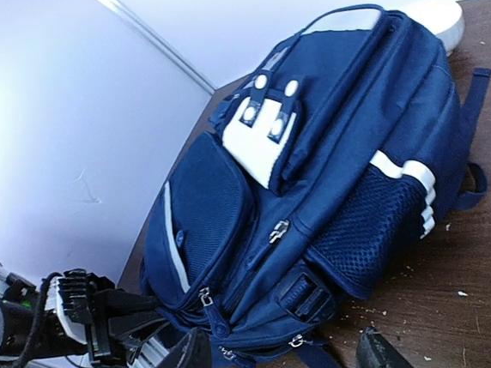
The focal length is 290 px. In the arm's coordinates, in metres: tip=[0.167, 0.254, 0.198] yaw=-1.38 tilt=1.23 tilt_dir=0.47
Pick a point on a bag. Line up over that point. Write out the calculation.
Bag: at (330, 164)
Where the gripper would land: (414, 361)
Error right in the image ≈ 0.009 m, ignoring height (the point only appears left of the landing spot because of the viewpoint)
Error up in the image ≈ 0.120 m
Image right, in the arm's axes = (cos(yaw), sin(yaw)) = (cos(-1.38), sin(-1.38)) = (0.190, -0.982)
Image up, in the arm's axes = (-sin(yaw), cos(yaw)) = (0.982, 0.190)
Move = error right · image right + error up · image up = 0.009 · (0.190, -0.982) + 0.120 · (0.982, 0.190) = (0.120, 0.014) m
Target = tip + move = (0.167, 0.254) + (0.120, 0.014) = (0.287, 0.268) m
Length of the move = √(0.120² + 0.014²) = 0.121 m
Already lined up (within 0.02 m)? 0.121 ≥ 0.02, so no
